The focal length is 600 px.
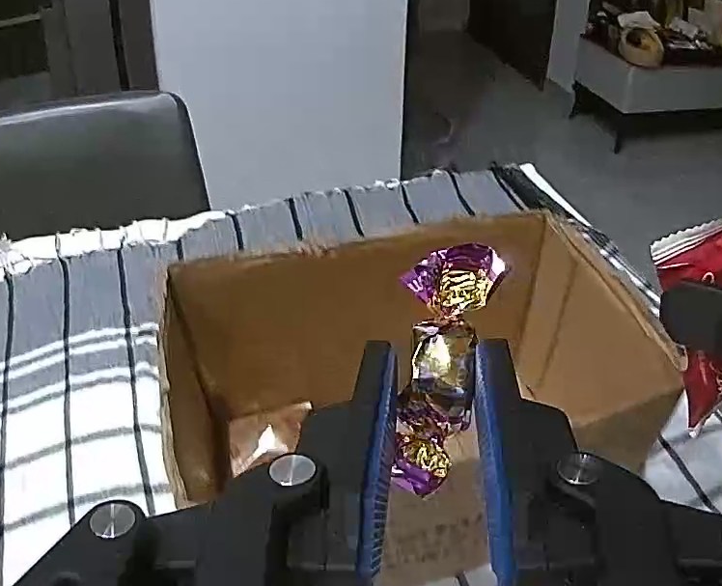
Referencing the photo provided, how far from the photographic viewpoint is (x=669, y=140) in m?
2.32

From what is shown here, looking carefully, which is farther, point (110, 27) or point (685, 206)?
point (685, 206)

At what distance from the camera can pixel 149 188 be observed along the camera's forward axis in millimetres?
629

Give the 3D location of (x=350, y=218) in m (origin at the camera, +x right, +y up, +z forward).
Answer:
(-0.011, 0.076, 0.608)

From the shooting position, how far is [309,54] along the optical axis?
1295 millimetres

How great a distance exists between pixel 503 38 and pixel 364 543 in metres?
3.31

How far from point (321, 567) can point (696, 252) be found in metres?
0.14

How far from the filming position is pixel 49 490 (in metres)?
0.36

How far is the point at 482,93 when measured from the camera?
2658 mm

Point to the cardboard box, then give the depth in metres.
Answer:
[268,324], 0.346 metres

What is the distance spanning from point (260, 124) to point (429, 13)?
7.618ft

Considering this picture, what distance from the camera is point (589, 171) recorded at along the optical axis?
6.870ft

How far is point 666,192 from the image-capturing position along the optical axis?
1.99 m

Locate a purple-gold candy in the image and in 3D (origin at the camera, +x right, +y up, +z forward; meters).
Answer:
(442, 373), at (0.017, -0.017, 0.122)

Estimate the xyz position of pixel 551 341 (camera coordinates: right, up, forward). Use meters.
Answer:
(0.124, -0.034, 0.377)

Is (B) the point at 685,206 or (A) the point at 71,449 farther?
(B) the point at 685,206

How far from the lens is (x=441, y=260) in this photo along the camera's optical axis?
0.454ft

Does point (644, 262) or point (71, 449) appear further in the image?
point (644, 262)
